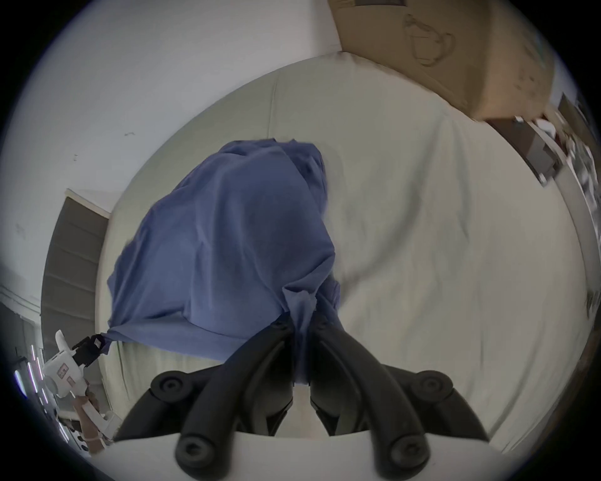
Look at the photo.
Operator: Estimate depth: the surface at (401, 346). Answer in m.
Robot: 0.118 m or so.
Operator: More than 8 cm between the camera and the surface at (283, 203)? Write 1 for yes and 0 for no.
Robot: 1
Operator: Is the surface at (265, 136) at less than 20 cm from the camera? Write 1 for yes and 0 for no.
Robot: 0
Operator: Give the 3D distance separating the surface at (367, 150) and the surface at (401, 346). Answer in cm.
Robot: It's about 21.6 cm.
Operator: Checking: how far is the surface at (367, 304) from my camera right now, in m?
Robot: Its depth is about 0.141 m.
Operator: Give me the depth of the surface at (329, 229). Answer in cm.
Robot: Approximately 17.5 cm.
